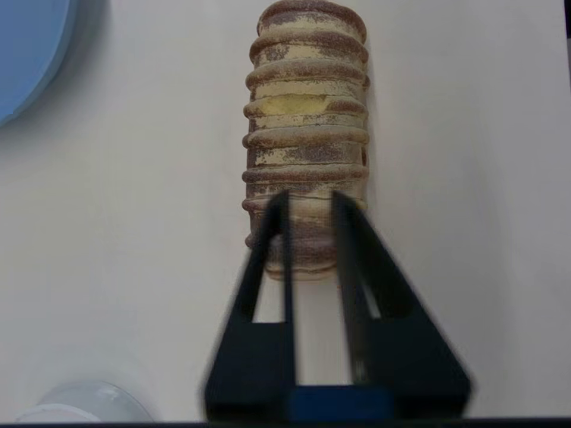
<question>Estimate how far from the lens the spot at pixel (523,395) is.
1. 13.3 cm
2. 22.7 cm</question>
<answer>2</answer>
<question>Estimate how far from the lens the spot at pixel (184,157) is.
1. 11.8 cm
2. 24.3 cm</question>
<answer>2</answer>
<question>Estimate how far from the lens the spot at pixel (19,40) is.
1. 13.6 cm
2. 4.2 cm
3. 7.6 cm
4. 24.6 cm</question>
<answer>4</answer>
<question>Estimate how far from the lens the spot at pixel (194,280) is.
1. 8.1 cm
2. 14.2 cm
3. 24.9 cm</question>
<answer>3</answer>
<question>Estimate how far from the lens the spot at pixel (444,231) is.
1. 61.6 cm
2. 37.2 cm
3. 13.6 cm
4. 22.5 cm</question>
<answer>4</answer>
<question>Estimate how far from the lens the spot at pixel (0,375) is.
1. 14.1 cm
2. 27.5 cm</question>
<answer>2</answer>
